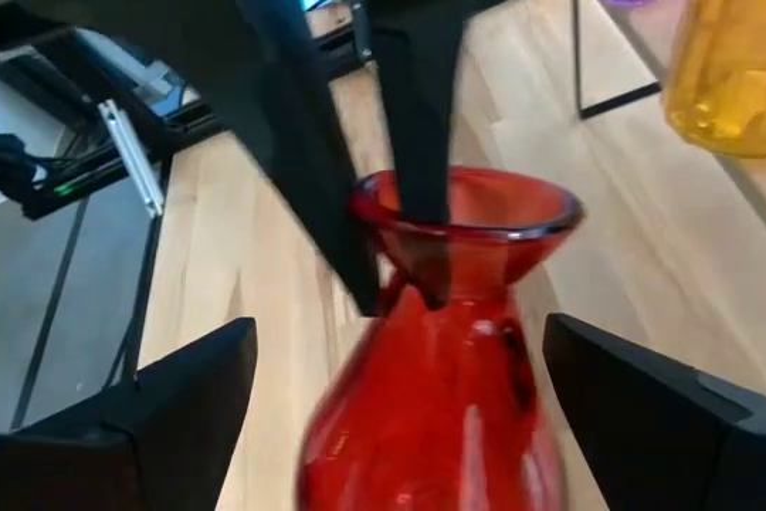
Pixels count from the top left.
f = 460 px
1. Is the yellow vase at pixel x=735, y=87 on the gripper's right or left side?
Right
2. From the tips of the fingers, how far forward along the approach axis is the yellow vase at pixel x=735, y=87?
7.2 cm
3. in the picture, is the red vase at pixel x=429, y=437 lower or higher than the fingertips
Lower
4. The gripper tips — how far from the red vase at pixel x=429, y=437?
2.4 cm
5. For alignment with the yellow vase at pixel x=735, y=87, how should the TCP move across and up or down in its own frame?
11.9 cm to the right; 5.5 cm up
